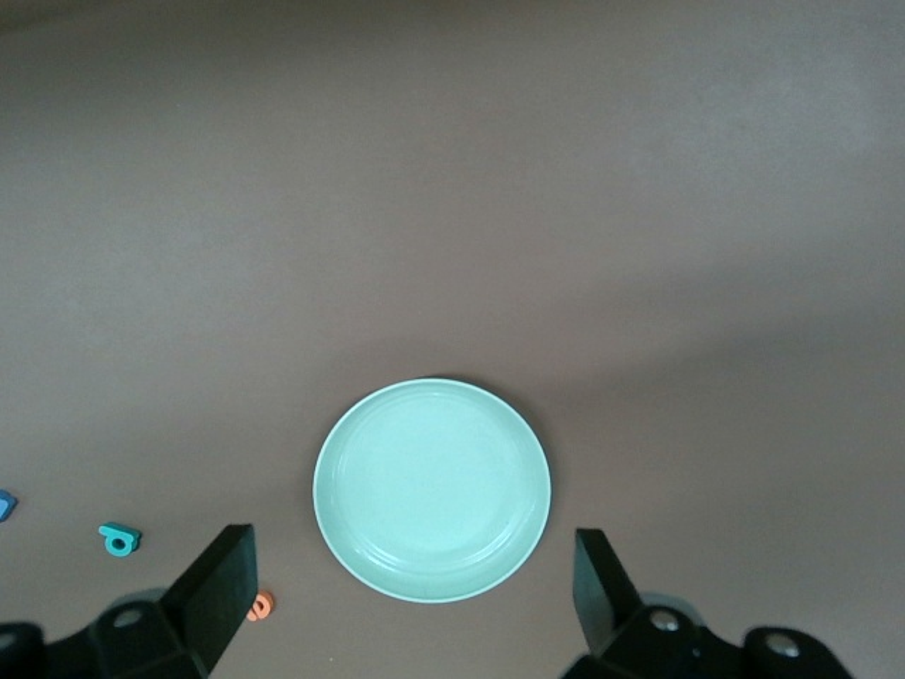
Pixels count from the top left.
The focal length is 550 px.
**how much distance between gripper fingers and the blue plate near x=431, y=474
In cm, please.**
Approx. 31.5 cm

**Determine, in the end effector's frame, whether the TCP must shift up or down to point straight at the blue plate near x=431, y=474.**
Down

